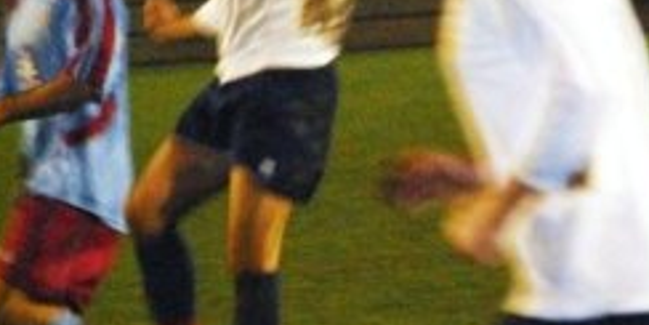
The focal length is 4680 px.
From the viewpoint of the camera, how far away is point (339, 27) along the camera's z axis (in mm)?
13730

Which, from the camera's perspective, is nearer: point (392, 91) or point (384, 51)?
point (392, 91)

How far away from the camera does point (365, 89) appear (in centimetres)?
3156

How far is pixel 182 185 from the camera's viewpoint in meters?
13.6

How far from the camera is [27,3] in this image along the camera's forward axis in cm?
1234

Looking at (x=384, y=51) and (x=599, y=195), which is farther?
(x=384, y=51)

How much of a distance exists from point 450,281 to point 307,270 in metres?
1.11

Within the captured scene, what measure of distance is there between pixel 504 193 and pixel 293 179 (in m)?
6.08

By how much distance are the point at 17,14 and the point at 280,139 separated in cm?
109

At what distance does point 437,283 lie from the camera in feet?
59.1

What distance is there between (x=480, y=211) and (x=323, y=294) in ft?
35.5

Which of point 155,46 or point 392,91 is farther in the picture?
point 155,46

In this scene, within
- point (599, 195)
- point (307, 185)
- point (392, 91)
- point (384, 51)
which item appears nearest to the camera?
point (599, 195)

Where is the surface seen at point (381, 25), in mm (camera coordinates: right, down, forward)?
(449, -1076, 36741)

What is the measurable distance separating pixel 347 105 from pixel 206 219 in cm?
768

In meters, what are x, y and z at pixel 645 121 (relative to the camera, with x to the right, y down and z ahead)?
(0.51, -0.07, 7.43)

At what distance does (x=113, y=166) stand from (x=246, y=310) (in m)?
0.69

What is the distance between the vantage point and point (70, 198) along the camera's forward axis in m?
12.4

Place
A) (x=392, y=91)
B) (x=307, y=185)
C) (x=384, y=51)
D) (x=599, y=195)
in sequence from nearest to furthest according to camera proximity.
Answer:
1. (x=599, y=195)
2. (x=307, y=185)
3. (x=392, y=91)
4. (x=384, y=51)

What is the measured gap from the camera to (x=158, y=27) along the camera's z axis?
13352 millimetres

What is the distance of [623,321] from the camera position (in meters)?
7.41

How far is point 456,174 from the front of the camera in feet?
23.9

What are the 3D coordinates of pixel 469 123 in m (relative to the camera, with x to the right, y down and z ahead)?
(0.23, -0.06, 7.53)
